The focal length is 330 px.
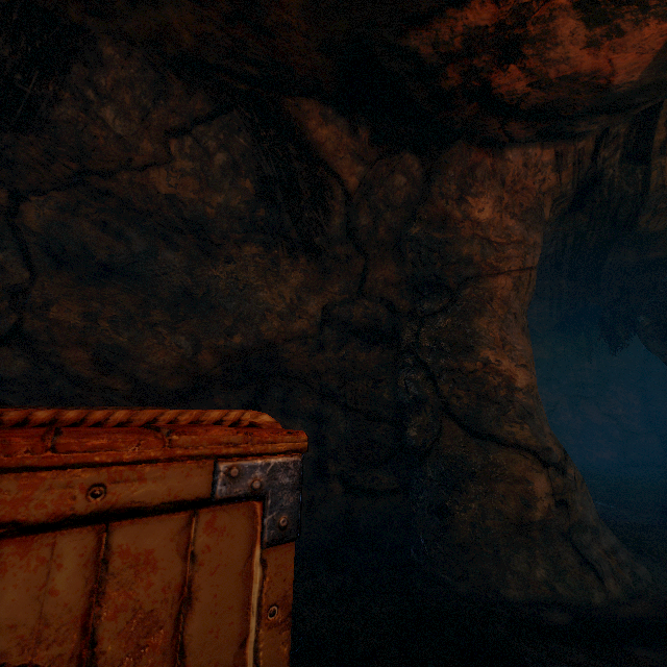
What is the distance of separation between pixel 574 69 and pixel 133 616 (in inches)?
178

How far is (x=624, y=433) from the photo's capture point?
11781 mm

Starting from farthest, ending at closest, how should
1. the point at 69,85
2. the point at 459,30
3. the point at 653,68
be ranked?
the point at 69,85
the point at 653,68
the point at 459,30

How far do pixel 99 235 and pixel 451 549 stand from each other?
18.4 ft

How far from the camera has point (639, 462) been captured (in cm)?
1103

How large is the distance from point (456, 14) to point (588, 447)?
536 inches

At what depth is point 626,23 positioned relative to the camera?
262 centimetres

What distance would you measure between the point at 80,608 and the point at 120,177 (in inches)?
174

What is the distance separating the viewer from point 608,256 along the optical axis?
7039 millimetres

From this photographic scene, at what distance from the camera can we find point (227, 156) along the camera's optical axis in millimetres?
3996

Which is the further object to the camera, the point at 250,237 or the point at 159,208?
the point at 250,237

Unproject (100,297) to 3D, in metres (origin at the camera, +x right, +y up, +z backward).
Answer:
(-2.69, 0.42, -3.85)

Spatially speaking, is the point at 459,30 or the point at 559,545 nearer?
the point at 459,30

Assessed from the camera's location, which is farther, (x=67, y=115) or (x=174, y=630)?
(x=67, y=115)

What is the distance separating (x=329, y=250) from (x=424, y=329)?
5.57 ft

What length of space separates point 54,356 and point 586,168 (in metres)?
6.58

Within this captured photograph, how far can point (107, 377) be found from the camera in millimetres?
3725

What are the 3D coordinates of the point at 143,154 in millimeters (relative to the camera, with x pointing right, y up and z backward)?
(-2139, 2010, -3750)

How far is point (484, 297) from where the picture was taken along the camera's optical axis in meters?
4.16

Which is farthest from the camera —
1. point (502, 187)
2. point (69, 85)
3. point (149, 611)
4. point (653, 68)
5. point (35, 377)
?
point (502, 187)

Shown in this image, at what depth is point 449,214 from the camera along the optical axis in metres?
4.22

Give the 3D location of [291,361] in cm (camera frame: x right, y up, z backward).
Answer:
(-60, -39, -477)

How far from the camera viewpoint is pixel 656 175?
14.0 feet
